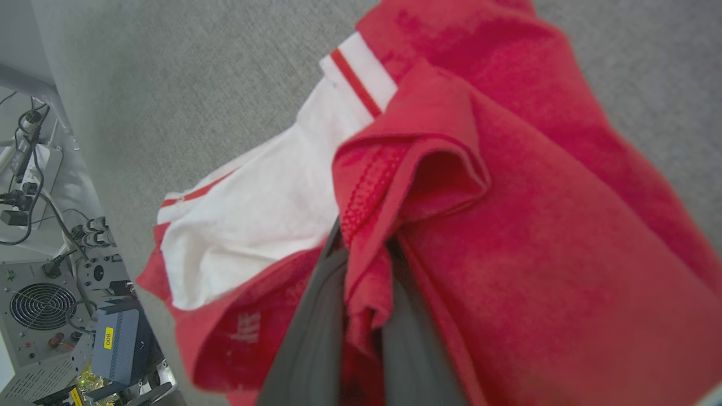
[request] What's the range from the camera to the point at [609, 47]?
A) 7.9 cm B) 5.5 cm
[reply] A
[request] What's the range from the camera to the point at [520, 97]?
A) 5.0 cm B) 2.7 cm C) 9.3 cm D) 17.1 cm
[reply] C
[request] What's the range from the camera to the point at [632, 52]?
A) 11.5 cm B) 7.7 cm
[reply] B
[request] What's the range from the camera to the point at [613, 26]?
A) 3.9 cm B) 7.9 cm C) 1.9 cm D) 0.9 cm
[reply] B
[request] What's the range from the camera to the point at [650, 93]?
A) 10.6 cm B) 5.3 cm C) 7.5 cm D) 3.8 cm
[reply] C
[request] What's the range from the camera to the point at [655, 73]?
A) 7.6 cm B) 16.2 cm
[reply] A
